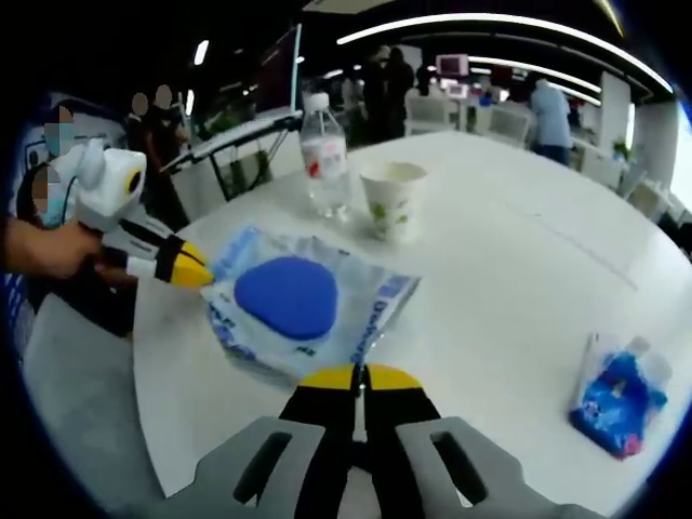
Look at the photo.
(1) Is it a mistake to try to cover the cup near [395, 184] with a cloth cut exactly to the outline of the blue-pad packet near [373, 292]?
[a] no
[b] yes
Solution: [a] no
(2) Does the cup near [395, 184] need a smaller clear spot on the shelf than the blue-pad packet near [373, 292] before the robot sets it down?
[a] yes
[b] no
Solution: [a] yes
